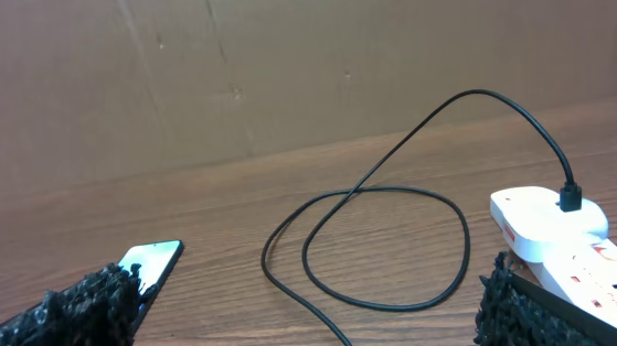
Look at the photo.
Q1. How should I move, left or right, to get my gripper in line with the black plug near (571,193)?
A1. right

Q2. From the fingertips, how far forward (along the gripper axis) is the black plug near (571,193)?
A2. 166mm

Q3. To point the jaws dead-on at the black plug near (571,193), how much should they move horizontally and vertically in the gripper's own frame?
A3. 197mm right, then 70mm down

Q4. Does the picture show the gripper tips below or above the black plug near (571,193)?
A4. below

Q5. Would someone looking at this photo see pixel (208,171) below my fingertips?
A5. no

